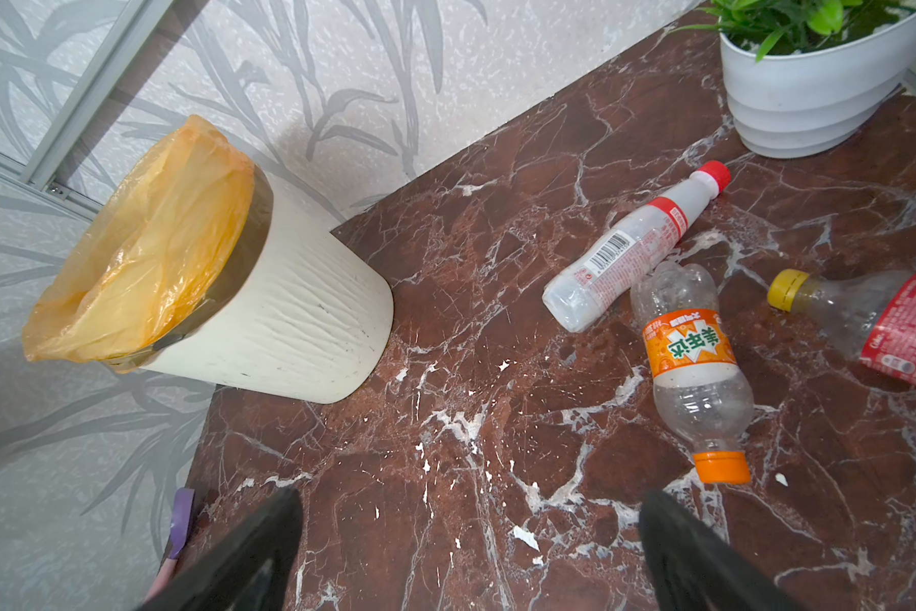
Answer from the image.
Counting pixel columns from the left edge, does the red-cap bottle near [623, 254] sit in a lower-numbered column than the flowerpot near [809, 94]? yes
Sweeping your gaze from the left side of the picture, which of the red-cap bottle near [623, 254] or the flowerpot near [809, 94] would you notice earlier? the red-cap bottle
